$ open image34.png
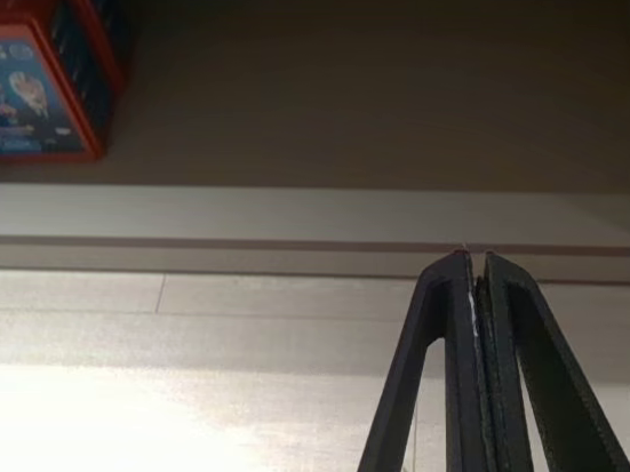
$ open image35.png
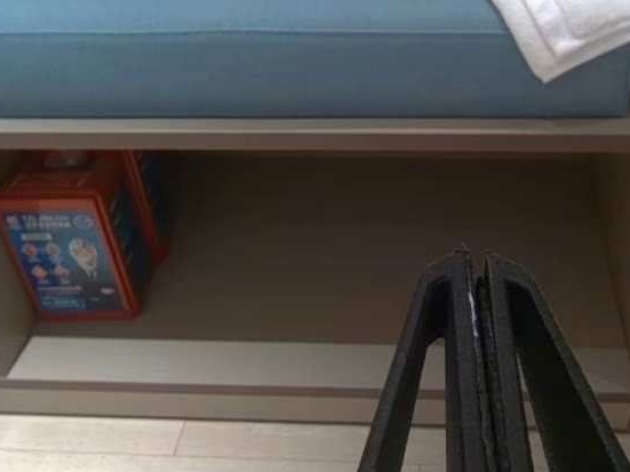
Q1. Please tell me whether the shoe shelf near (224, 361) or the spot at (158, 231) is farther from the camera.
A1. That's the spot at (158, 231).

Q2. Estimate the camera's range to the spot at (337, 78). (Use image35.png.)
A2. Around 67.2 cm.

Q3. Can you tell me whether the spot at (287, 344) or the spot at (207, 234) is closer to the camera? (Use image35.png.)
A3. The spot at (287, 344).

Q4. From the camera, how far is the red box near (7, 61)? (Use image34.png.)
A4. Roughly 81.8 cm from the viewpoint.

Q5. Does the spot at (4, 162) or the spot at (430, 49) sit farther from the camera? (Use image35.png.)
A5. The spot at (4, 162) sits farther back.

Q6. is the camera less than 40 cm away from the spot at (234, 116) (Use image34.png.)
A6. No.

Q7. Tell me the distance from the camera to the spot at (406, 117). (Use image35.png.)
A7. It's roughly 68.4 cm from the lens.

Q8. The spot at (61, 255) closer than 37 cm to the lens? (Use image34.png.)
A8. No.

